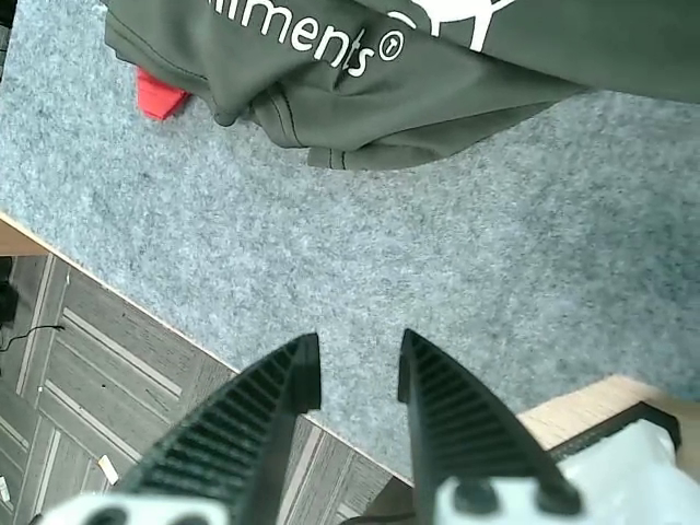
### Could you figure out which of the surface at x=108, y=71 and the surface at x=455, y=86 is farther away? Answer in a sentence.
The surface at x=108, y=71 is further away.

### depth check: the surface at x=380, y=81 beyond the surface at x=27, y=219?
no

### Is the surface at x=138, y=377 less than 98 inches out from the lens?
yes

### Estimate how far the surface at x=108, y=71 lies from the surface at x=455, y=86 in the physical scene. I need it in inches. Tell me briefly.
Just about 8.8 inches.

### Is the surface at x=124, y=316 at less than 20 inches from the camera?
no

